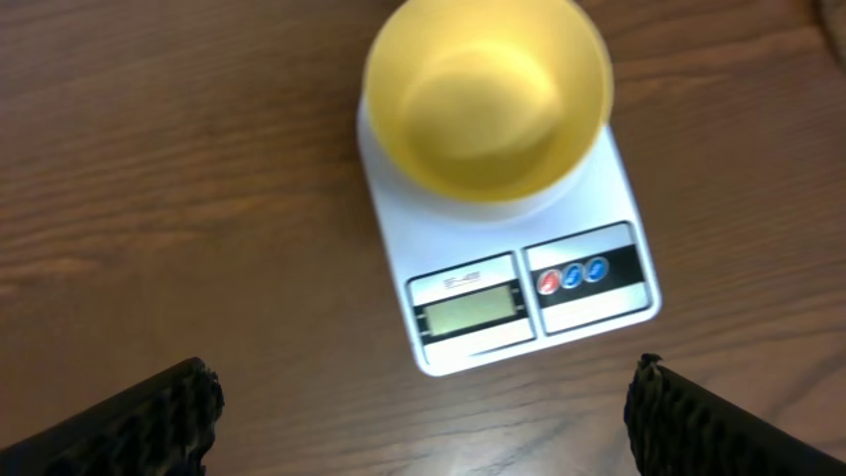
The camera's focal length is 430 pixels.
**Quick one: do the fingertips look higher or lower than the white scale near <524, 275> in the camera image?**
lower

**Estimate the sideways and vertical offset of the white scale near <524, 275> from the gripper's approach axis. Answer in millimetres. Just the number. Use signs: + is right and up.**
[+59, -62]

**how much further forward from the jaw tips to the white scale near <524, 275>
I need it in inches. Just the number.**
6.0

